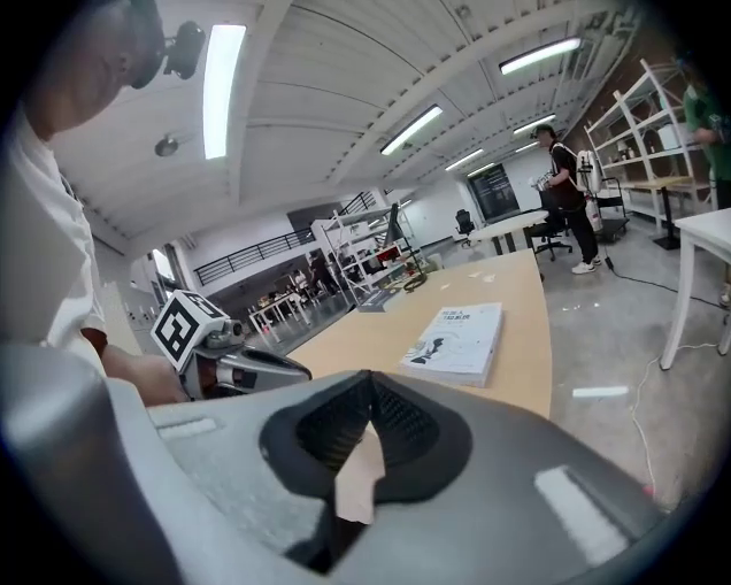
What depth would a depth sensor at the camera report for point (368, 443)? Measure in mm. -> 274
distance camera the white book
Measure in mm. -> 370
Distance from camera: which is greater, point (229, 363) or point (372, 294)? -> point (372, 294)
